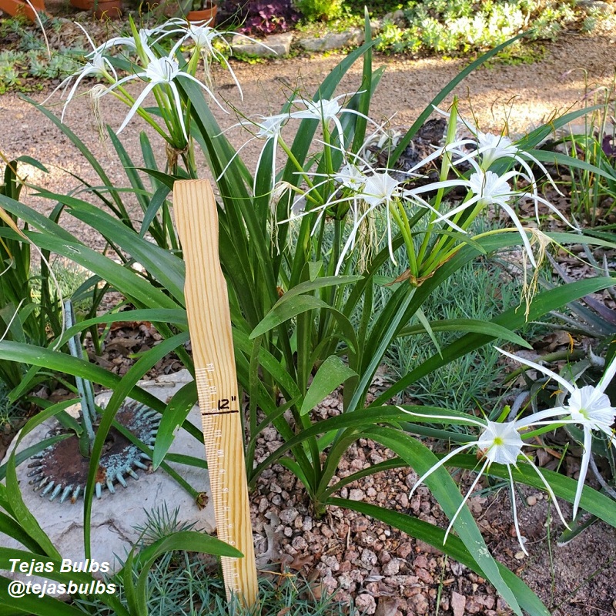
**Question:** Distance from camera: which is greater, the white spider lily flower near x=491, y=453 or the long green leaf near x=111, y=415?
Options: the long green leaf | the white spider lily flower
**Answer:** the long green leaf

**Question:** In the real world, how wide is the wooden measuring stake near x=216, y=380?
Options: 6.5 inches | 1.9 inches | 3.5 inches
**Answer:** 1.9 inches

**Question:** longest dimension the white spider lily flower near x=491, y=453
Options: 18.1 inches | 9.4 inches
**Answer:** 9.4 inches

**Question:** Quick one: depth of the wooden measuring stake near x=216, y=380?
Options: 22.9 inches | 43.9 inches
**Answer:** 43.9 inches

